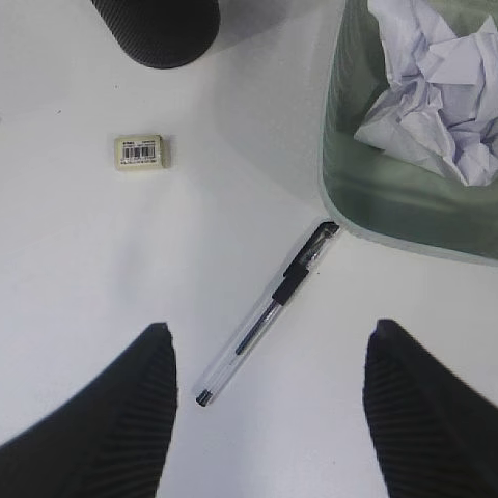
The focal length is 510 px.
Suppose a toy car drives from the yellowish eraser straight to the photo's right side. Does it have to cross the middle of the photo?
(A) no (B) yes
B
If only the yellowish eraser can be moved, which way, left or right, should it go in the camera image to line up with the gripper?
(A) left (B) right
B
